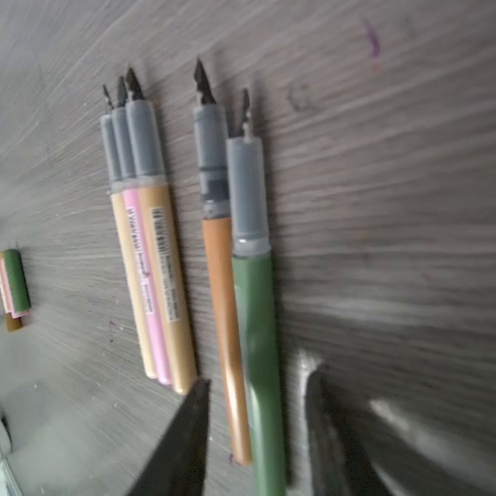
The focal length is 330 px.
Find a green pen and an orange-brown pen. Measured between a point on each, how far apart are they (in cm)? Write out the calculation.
Green pen: pixel (256, 316), depth ≈ 9.7 cm
Orange-brown pen: pixel (223, 307), depth ≈ 10.7 cm
Difference across the image ≈ 1.1 cm
Depth difference = 10.7 - 9.7 = 1.0 cm
Straight-line distance = √(difference across the image² + depth difference²) = √(1.1² + 1.0²) = 1.5 cm
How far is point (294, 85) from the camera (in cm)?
8.7
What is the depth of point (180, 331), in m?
0.129
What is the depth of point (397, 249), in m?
0.075
